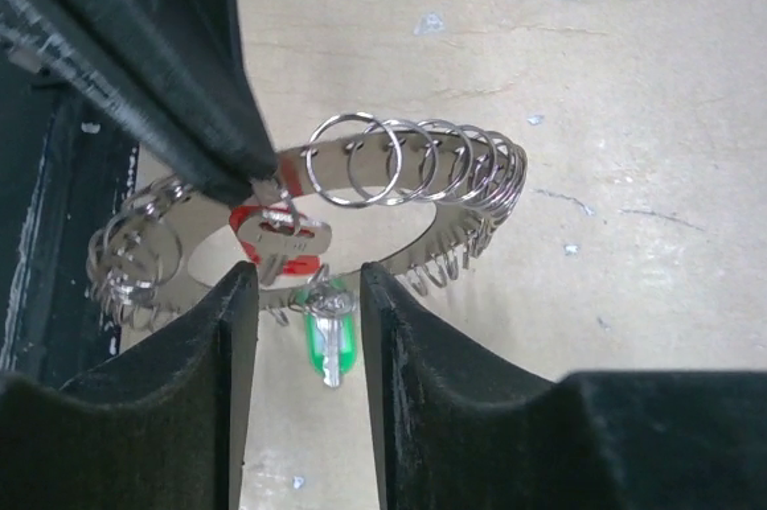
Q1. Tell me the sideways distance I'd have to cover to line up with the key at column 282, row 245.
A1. 0.8cm left.

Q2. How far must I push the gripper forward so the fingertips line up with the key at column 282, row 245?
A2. 1.3cm.

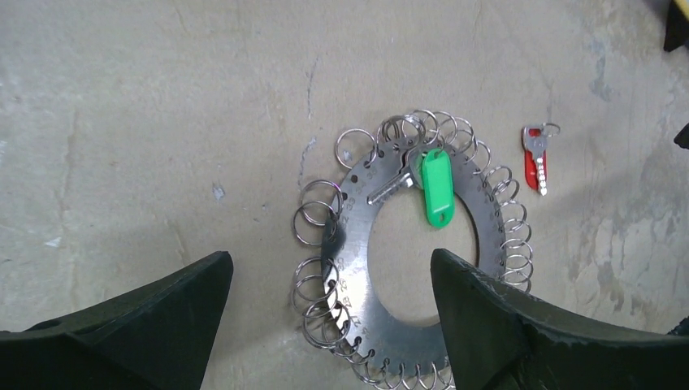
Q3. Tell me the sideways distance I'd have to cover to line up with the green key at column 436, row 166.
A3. 6.0cm right.

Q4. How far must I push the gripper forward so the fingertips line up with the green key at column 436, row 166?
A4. 7.3cm.

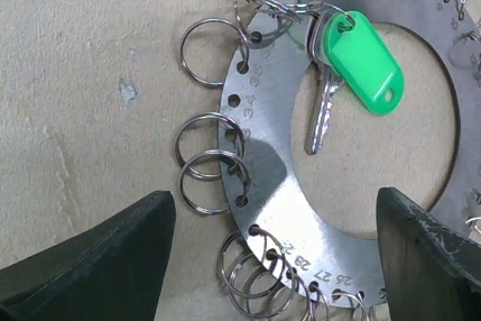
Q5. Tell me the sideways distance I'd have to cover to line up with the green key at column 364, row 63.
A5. 3.2cm right.

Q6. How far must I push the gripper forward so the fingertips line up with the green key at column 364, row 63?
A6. 5.7cm.

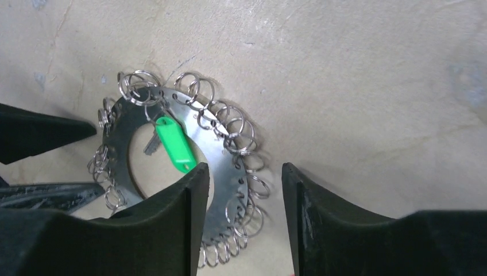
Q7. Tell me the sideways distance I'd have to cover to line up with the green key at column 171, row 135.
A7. 5.4cm left.

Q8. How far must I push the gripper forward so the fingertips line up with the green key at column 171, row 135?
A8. 3.4cm.

